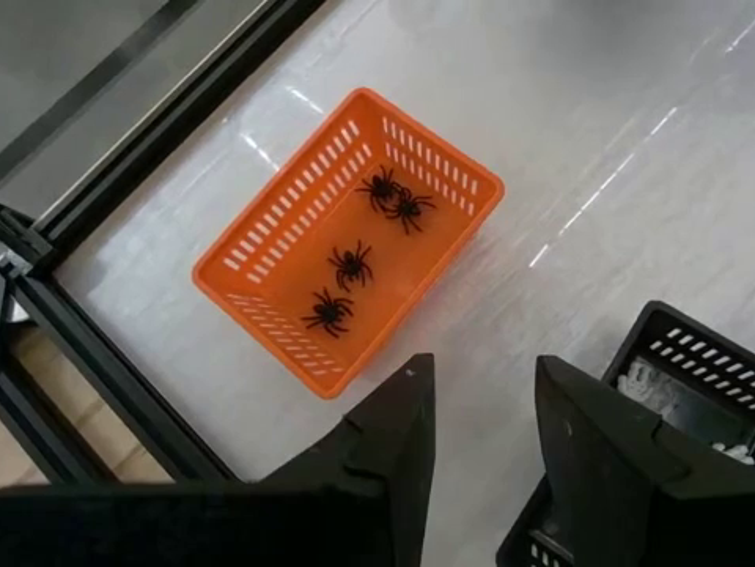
Input: If one sentence says the black basket located at <747, 407> is not left of centre and another says the black basket located at <747, 407> is not right of centre, which sentence is wrong, the second or the first?
Output: the second
Input: If the hand sits mid-frame, which side of it, left or right, has less room to spare because of the orange tray located at <263, 270>?
Output: left
